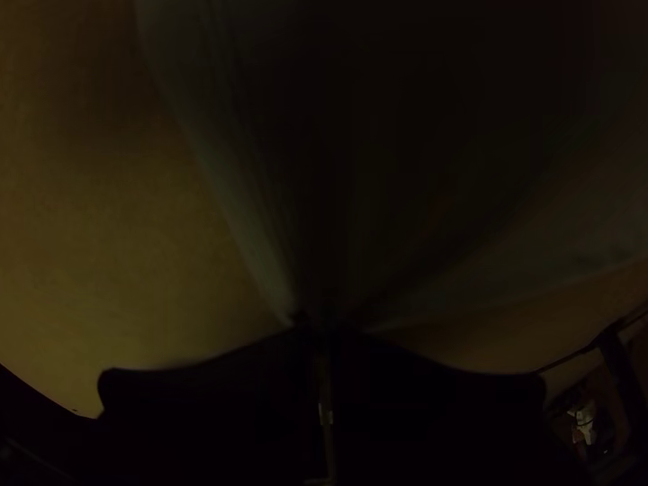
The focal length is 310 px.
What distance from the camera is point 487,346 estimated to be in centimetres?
16.1

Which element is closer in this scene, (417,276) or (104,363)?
(417,276)

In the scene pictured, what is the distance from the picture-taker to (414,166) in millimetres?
67

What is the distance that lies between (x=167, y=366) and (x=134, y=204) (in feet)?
0.333

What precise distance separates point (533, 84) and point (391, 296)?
0.246ft

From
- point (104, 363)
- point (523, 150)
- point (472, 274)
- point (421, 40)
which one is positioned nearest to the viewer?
point (421, 40)

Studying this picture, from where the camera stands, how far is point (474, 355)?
0.553 ft

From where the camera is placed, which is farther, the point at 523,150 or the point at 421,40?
the point at 523,150

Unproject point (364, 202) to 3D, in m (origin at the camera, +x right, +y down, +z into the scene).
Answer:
(0.010, -0.009, 0.072)

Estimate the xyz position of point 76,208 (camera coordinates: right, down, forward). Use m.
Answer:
(-0.070, -0.010, 0.067)

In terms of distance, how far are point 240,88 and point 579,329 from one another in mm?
286

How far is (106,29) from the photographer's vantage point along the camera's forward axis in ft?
0.131

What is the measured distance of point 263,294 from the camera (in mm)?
94

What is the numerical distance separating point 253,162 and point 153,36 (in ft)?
0.111

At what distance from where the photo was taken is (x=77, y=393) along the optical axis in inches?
6.86

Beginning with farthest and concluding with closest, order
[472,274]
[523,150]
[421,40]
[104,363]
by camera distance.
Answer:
[104,363], [472,274], [523,150], [421,40]

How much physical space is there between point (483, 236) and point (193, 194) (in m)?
0.082

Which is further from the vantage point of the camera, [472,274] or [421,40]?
[472,274]

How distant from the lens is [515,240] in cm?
9.1

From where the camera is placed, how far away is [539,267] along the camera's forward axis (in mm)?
99

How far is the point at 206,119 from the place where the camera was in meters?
0.054

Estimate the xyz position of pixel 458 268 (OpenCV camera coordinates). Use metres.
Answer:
(0.042, 0.008, 0.092)

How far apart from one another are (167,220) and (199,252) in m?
0.014
